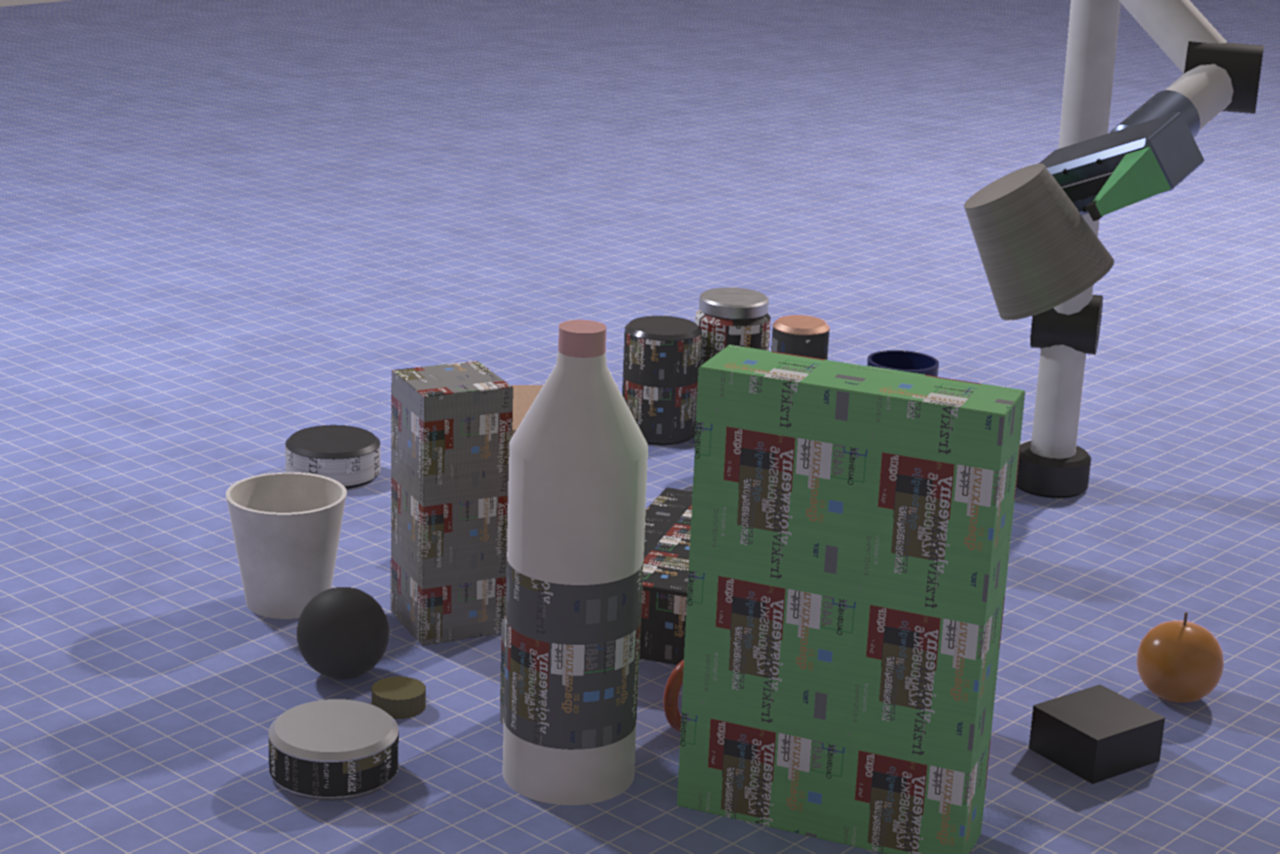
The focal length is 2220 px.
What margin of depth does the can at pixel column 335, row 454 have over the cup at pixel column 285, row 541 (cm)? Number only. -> 29
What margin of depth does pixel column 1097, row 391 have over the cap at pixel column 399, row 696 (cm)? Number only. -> 79
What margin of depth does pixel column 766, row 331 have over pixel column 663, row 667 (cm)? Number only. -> 50
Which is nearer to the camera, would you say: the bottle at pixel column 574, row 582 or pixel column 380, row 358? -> bottle at pixel column 574, row 582
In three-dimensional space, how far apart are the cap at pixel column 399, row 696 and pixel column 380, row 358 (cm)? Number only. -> 85
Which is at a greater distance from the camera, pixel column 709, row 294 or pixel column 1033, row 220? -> pixel column 709, row 294
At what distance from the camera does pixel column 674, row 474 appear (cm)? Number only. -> 204
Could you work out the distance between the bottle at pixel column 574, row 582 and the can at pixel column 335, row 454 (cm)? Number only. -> 62
